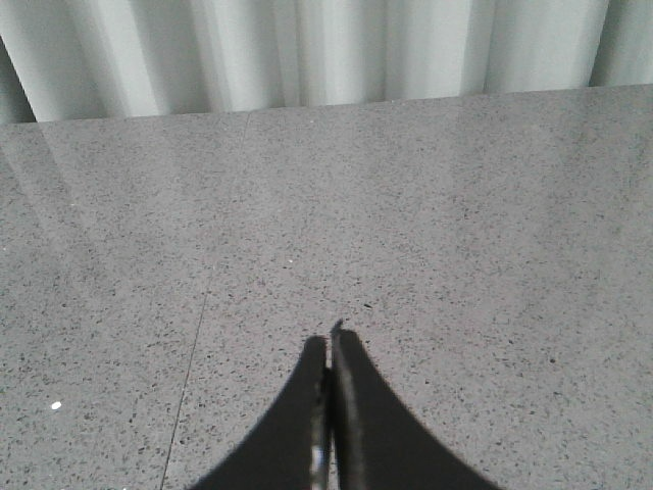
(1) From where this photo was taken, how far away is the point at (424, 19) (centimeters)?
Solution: 60.7 centimeters
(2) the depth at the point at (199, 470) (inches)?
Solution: 11.1 inches
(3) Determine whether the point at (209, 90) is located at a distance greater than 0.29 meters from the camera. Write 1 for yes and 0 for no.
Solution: 1
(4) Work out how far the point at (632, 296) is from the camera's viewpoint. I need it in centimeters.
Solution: 36.9 centimeters
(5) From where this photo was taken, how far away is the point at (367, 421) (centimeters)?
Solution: 7.7 centimeters
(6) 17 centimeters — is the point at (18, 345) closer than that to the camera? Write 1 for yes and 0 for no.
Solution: 0
